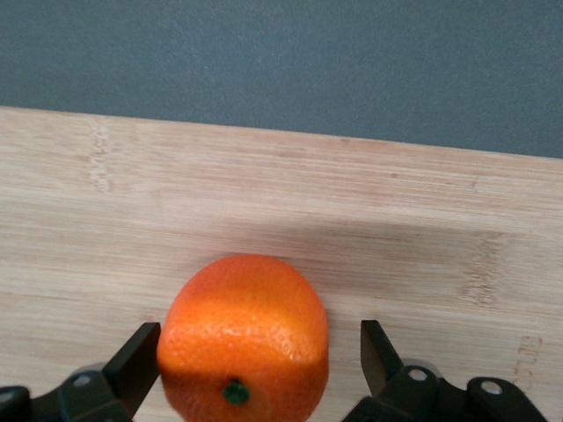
Input: Quick one: the spot at pixel [349, 171] or the spot at pixel [14, 342], which is farther out from the camera?
Output: the spot at pixel [14, 342]
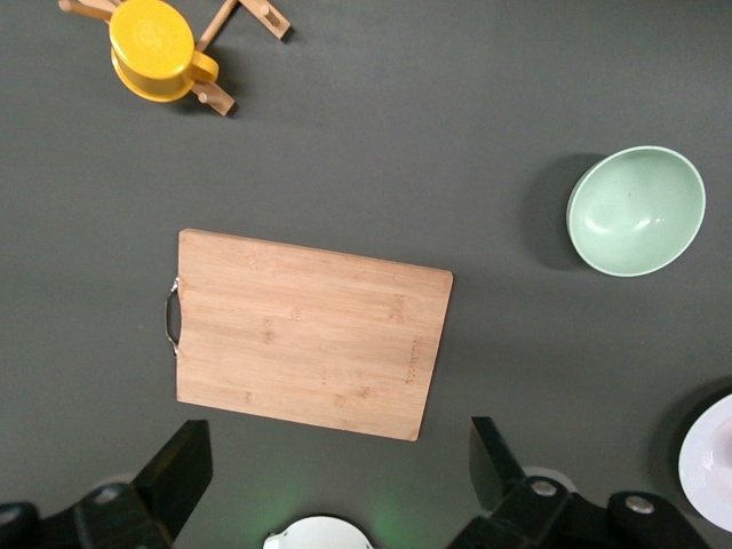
Input: Quick one: the spot at pixel [269, 350] or the spot at pixel [697, 205], which is farther out from the camera?
Output: the spot at pixel [269, 350]
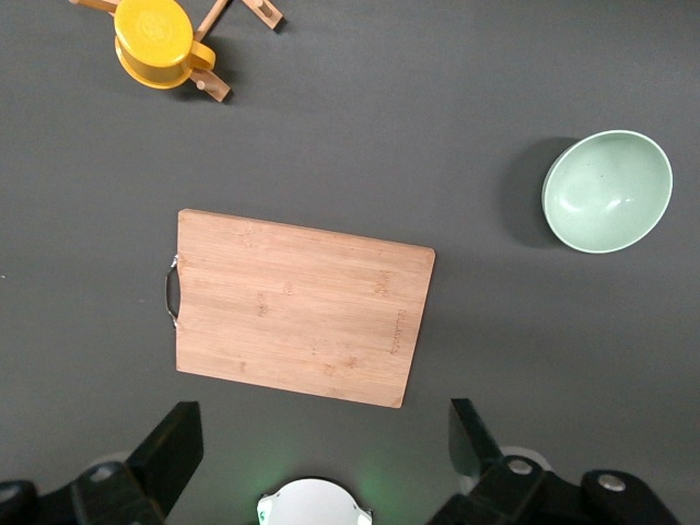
Input: Quick one: the spot at pixel [237, 439] or the spot at pixel [428, 182], which is farther out from the camera?
Output: the spot at pixel [237, 439]
